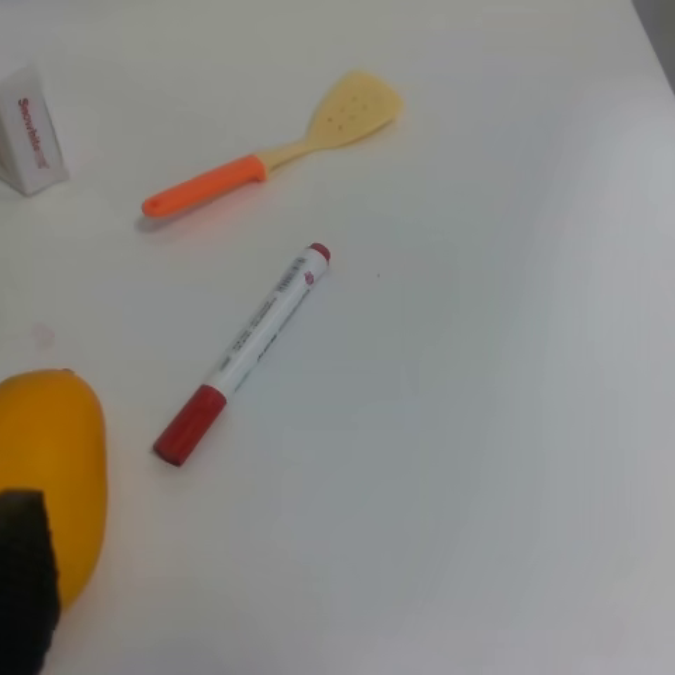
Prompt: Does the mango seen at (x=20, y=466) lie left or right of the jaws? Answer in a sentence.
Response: I'd say left.

